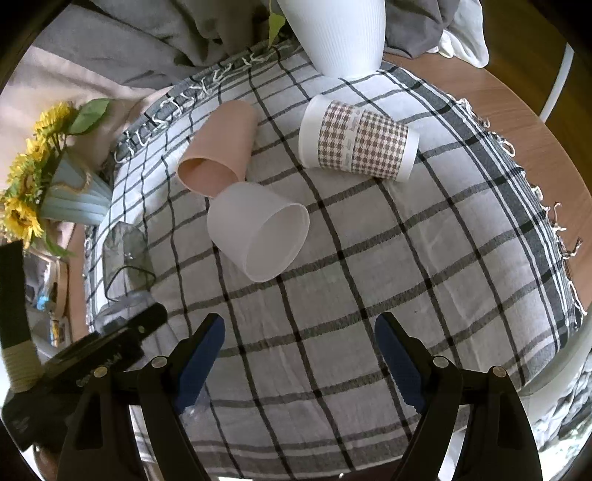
Input: how far is the surface at (x=395, y=255) from the surface at (x=384, y=117) in real life
Options: 12 cm | 7 cm | 20 cm | 4 cm
Output: 12 cm
Input: The surface at (x=165, y=186) vs the surface at (x=315, y=153), which is nearer the lens?
Options: the surface at (x=315, y=153) | the surface at (x=165, y=186)
Output: the surface at (x=315, y=153)
Input: How far is the surface at (x=315, y=153) located from the surface at (x=487, y=315)?
Options: 35 cm | 20 cm
Output: 20 cm
Input: I want to know how far the surface at (x=165, y=186) is from the surface at (x=436, y=294).
Options: 88 cm | 57 cm | 36 cm | 138 cm
Output: 36 cm
Input: I'd like the distance from the camera to the surface at (x=487, y=315).
Options: 14 cm | 7 cm
Output: 14 cm
Input: Say the depth of the surface at (x=384, y=117).
Options: 15 cm | 9 cm
Output: 15 cm
